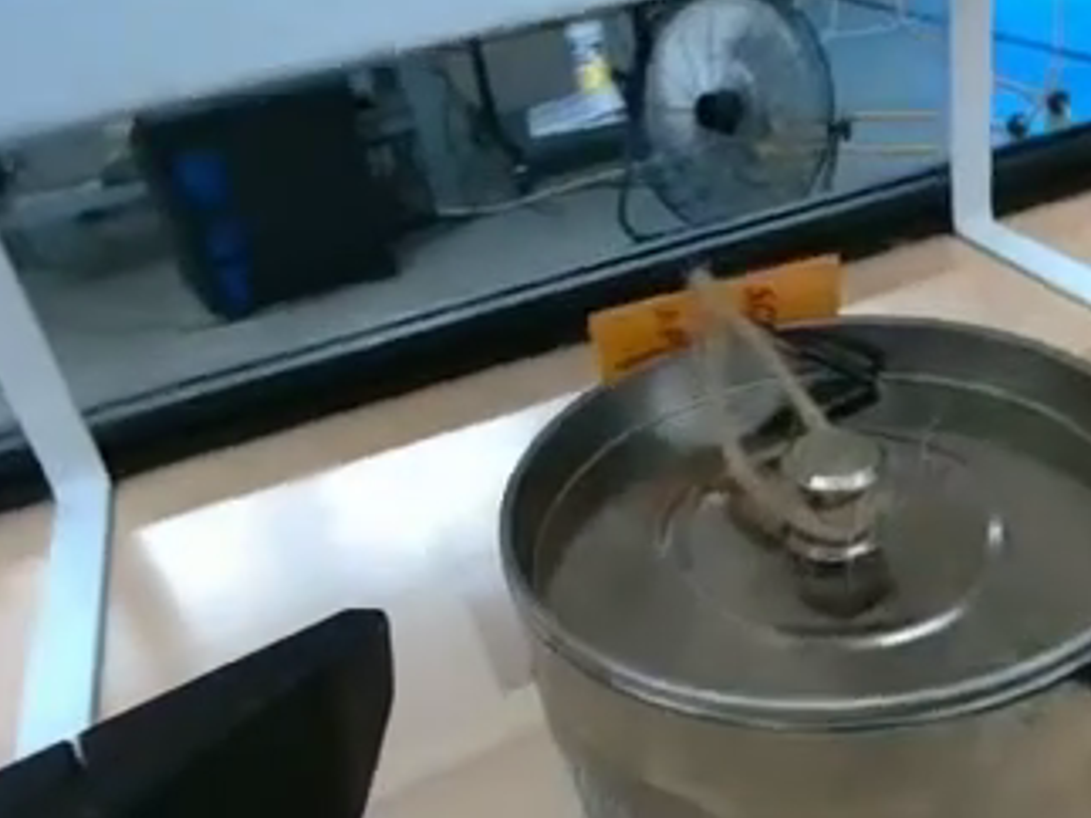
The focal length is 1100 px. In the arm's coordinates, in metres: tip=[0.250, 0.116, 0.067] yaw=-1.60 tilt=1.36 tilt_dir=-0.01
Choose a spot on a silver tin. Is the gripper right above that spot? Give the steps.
Silver tin: pixel (835, 664)
Going straight down, the gripper lands at: (776, 662)
Gap right in the image: about 0.006 m
Gap up in the image: about -0.006 m
Image right, in the arm's axes = (cos(yaw), sin(yaw)) = (cos(-1.60), sin(-1.60)) = (-0.029, -1.000)
Image up, in the arm's axes = (-sin(yaw), cos(yaw)) = (1.000, -0.029)
Move = gap right * image right + gap up * image up = 0.006 * (-0.029, -1.000) + (-0.006) * (1.000, -0.029) = (-0.006, -0.006) m
Target = tip + move = (0.250, 0.116) + (-0.006, -0.006) = (0.244, 0.110) m
Length of the move = sqrt((-0.006)^2 + (-0.006)^2) = 0.008 m
Lined up (within 0.02 m)? 0.008 < 0.02, so yes
